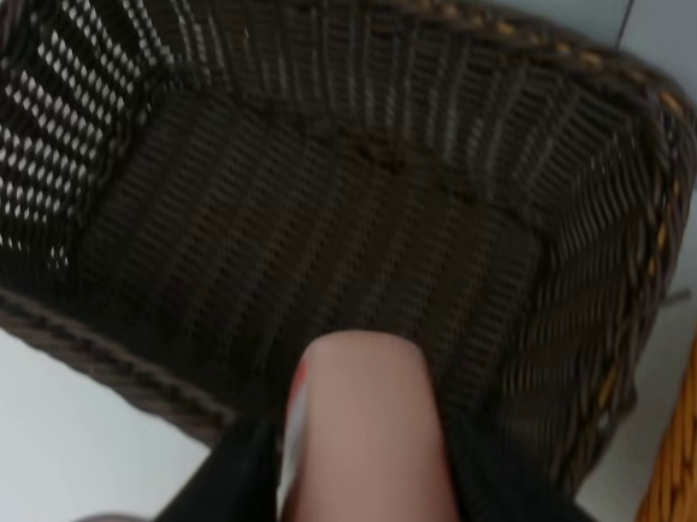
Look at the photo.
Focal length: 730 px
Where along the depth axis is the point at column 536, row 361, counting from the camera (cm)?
Approx. 35.3 cm
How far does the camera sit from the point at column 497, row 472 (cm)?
Approx. 9.6 cm
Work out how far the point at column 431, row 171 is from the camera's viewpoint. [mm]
Approx. 417 mm
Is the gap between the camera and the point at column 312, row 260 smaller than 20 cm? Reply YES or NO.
NO
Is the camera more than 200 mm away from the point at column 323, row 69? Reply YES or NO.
YES
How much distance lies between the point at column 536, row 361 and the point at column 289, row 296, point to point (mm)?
Approx. 136 mm
